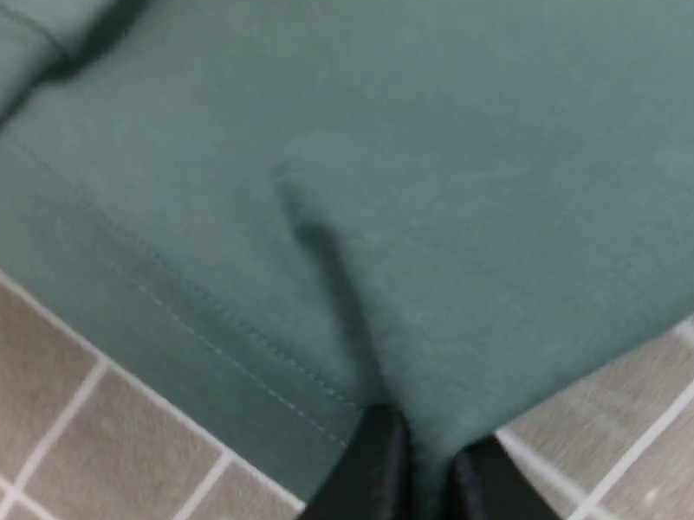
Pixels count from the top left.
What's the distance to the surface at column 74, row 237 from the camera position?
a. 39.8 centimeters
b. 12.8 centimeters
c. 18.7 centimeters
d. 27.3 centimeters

c

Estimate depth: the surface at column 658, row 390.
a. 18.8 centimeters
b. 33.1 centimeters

a

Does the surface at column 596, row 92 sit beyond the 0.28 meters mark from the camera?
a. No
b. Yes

a

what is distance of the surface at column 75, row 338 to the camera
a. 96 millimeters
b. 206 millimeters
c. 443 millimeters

b

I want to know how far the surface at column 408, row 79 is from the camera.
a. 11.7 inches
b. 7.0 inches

b

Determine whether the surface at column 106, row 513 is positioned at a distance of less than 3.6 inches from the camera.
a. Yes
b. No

b

